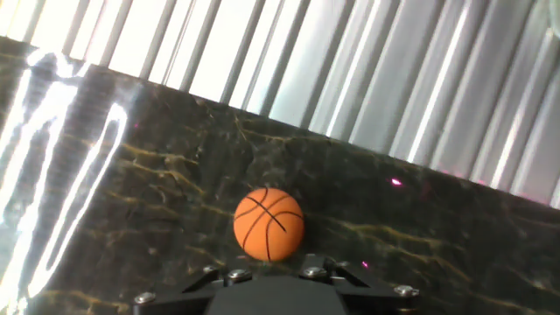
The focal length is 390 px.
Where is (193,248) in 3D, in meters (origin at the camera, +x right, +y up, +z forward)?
(-0.084, -0.090, 0.374)

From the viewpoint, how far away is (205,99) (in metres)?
0.375

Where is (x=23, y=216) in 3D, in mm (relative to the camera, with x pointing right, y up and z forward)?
(-247, -60, 378)

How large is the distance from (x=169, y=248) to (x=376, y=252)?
0.195 metres

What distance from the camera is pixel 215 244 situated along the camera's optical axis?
373 mm

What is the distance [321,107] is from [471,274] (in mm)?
207

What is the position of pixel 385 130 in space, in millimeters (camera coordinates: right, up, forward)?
(97, 22, 373)

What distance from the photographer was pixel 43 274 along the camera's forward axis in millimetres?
377

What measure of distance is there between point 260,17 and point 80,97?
0.187 metres

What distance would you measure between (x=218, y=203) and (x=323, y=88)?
0.147 metres

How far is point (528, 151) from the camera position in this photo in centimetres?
36.9

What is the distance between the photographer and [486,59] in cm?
37.2

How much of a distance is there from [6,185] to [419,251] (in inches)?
15.56

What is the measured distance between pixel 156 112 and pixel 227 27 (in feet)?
0.347

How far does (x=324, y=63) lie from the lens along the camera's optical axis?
375 millimetres

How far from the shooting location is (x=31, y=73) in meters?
0.379

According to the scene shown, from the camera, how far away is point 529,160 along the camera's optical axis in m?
0.369

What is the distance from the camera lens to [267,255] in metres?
0.324
